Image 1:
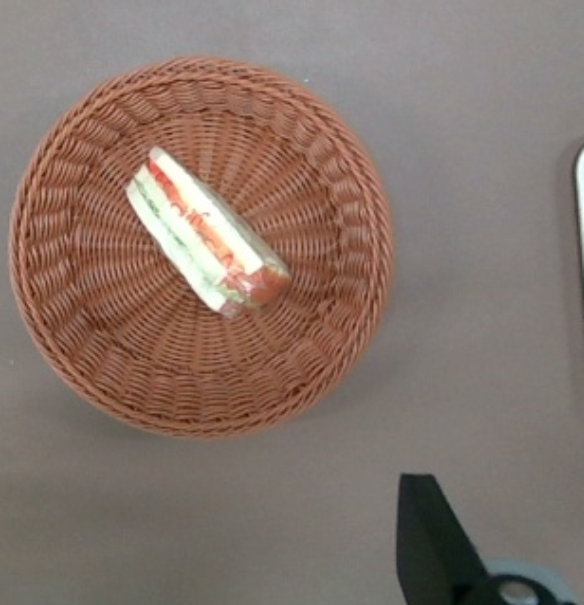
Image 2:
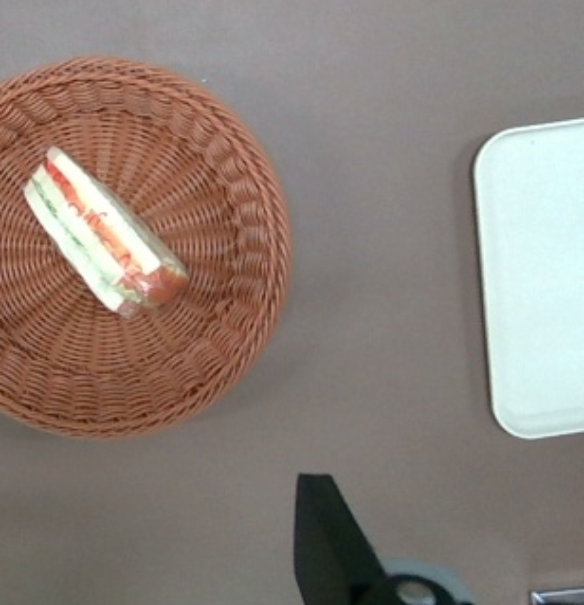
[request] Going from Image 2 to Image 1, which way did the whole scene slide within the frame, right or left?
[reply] Right.
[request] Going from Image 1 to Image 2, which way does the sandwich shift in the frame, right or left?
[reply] Left.
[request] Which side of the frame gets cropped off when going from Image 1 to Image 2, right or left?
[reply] Left.
